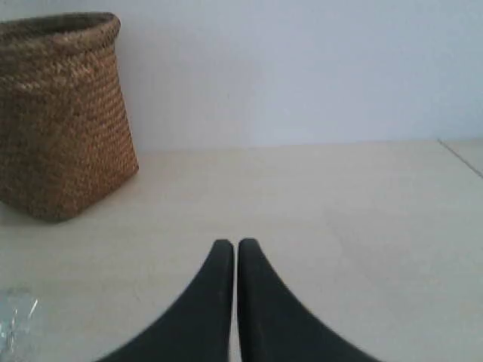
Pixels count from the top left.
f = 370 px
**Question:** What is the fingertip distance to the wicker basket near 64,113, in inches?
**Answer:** 15.4

